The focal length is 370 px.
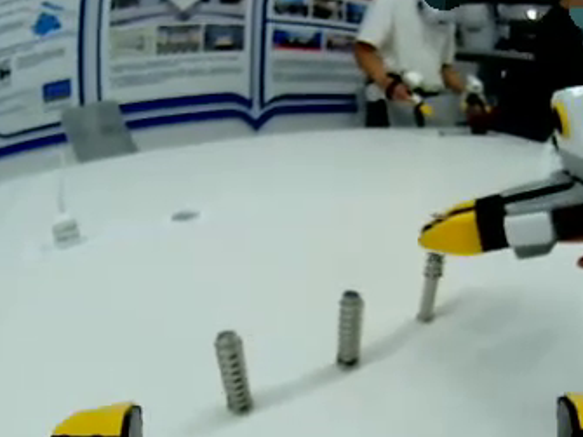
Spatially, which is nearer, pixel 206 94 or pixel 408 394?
pixel 408 394

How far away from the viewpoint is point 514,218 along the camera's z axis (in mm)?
199

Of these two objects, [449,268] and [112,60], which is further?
[112,60]

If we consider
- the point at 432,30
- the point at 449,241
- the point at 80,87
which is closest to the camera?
the point at 449,241

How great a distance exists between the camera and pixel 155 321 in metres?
0.293

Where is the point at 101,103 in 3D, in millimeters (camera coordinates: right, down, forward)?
(-840, -498, 1407)

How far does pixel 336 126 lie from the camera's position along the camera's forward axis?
8.959ft

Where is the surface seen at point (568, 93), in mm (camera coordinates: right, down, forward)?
(173, -84, 177)

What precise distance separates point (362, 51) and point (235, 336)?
1462 millimetres

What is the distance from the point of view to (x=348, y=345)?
0.233 meters

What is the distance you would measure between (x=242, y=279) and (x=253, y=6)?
2229mm

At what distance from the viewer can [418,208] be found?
21.43 inches

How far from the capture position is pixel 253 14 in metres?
2.096

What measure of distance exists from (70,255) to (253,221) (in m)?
0.250

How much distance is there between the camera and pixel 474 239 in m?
0.224

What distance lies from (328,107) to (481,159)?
6.009ft

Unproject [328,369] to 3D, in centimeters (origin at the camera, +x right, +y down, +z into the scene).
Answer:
(2.3, 10.5, 23.9)

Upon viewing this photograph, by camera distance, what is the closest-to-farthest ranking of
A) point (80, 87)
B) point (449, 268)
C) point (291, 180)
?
1. point (449, 268)
2. point (291, 180)
3. point (80, 87)

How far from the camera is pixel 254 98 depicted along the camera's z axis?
2.333m

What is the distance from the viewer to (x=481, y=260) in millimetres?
378

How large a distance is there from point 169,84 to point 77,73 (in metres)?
0.577

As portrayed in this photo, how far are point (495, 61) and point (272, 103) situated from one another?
62.76 inches

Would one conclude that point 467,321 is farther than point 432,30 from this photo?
No
